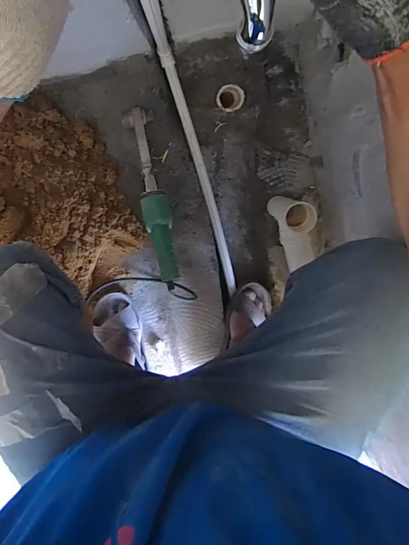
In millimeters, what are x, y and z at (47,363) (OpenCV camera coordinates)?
(-179, 97, 371)

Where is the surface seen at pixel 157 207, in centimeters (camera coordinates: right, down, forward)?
(-9.0, -12.2, 58.6)

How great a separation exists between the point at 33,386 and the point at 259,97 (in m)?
0.646

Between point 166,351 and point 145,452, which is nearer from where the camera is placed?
point 145,452

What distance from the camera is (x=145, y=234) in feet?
2.348

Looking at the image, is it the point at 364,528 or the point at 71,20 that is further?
the point at 71,20

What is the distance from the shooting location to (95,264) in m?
0.698

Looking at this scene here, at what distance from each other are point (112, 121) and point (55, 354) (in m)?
0.469

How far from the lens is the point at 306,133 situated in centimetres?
66.2

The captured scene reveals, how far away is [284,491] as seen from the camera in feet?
0.823

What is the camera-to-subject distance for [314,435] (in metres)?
0.460

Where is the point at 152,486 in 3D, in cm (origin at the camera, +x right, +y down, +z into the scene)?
(-4.1, 13.9, 26.0)

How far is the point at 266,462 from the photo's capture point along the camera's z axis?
27.6 cm

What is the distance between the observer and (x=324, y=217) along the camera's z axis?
722mm

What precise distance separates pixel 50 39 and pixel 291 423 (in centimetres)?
46.2

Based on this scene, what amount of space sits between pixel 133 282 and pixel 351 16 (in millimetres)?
653

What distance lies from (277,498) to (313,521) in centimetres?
2.0

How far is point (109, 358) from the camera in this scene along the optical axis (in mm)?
458

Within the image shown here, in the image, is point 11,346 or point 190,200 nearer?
point 11,346

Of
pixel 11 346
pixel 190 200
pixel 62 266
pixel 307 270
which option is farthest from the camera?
pixel 190 200

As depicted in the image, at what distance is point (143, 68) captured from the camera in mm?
588

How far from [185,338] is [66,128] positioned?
534 mm

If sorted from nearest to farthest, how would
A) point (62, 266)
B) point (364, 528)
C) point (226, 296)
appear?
point (364, 528)
point (62, 266)
point (226, 296)
